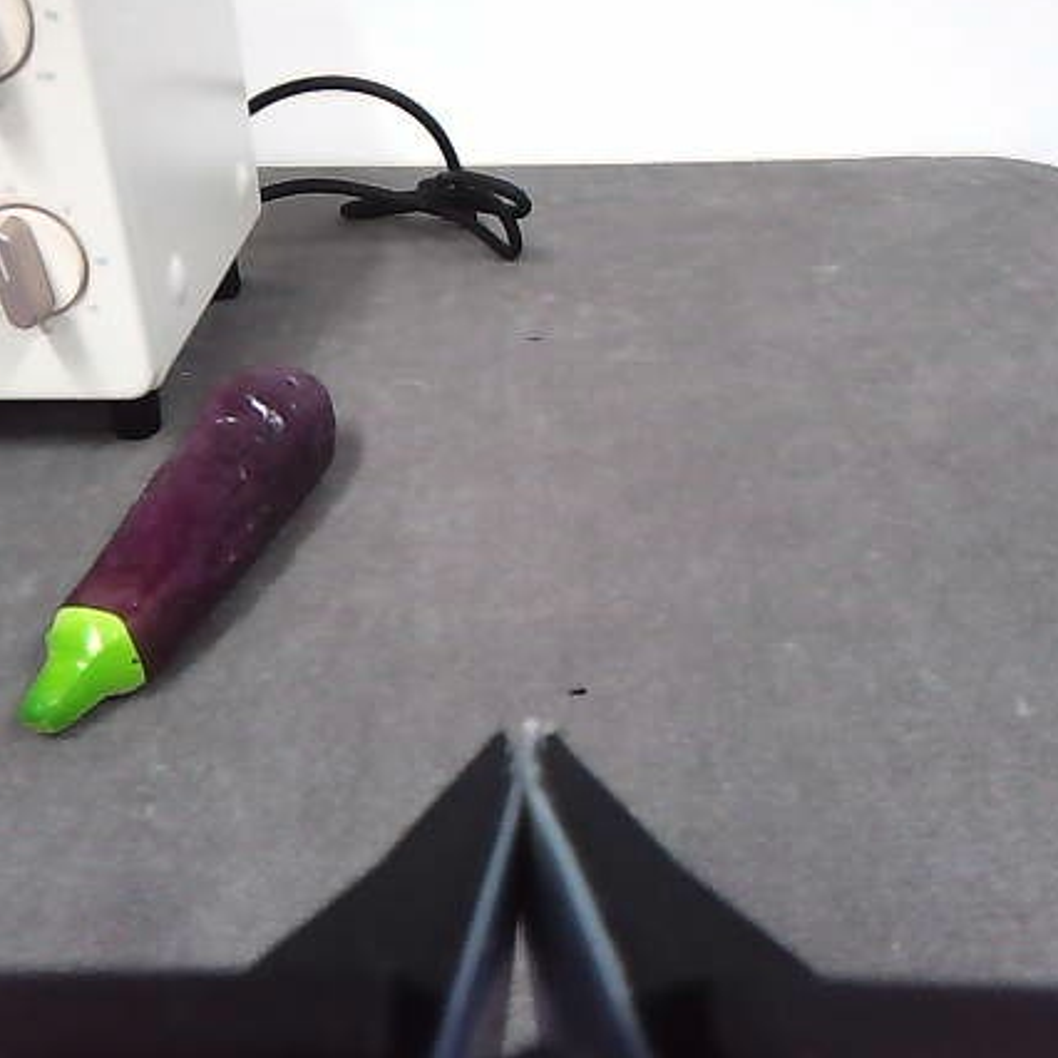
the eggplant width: 4 cm
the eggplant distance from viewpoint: 36 cm
